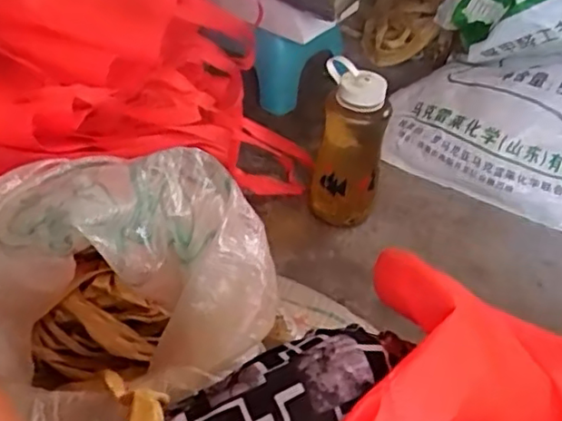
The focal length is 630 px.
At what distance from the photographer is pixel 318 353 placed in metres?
0.423

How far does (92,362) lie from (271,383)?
1.020ft

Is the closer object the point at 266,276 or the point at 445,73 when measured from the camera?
the point at 266,276

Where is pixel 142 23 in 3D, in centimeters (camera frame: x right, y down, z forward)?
(-22.0, -30.0, 101.5)

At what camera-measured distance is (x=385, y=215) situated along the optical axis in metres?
1.050

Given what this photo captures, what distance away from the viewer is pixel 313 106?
1.193 m

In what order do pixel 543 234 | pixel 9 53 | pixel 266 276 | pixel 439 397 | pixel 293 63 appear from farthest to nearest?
1. pixel 293 63
2. pixel 543 234
3. pixel 9 53
4. pixel 266 276
5. pixel 439 397

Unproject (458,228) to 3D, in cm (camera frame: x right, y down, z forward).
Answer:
(29.3, 2.9, 103.4)

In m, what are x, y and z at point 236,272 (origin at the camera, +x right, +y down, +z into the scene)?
(-0.038, 0.053, 0.543)

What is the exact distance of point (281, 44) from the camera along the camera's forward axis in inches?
44.67

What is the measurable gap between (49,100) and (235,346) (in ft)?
1.434

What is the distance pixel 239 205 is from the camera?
1.809 ft

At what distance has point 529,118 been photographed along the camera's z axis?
1.020m

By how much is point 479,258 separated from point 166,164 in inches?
25.68

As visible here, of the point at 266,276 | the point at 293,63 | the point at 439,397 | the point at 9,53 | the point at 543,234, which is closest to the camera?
the point at 439,397

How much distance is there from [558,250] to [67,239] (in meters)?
0.788

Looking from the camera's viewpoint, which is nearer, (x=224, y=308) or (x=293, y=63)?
(x=224, y=308)

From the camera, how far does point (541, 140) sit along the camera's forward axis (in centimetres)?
103.0

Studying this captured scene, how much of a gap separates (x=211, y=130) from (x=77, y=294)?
286 mm

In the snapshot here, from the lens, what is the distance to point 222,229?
0.544m

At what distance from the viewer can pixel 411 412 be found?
376mm

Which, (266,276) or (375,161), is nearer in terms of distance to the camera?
(266,276)

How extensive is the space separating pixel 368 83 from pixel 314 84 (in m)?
0.301
